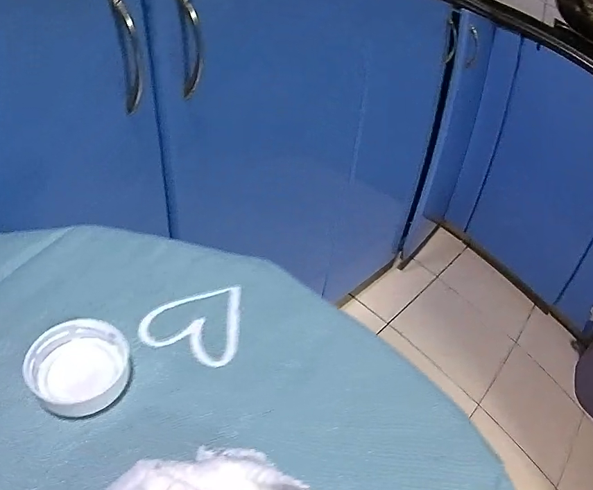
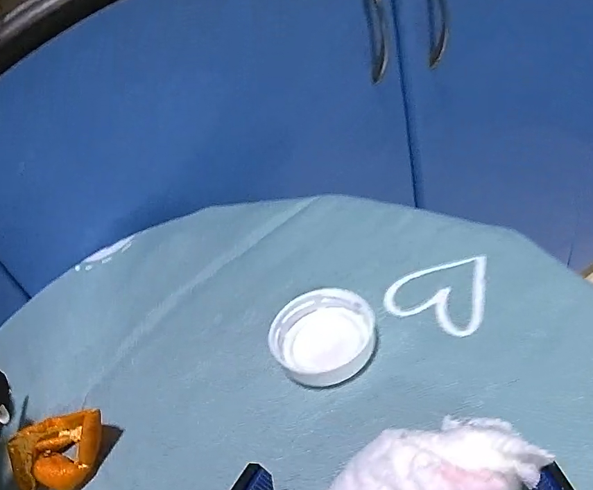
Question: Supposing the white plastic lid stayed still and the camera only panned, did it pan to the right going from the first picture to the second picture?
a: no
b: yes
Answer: a: no

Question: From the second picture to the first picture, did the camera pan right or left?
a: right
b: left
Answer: a: right

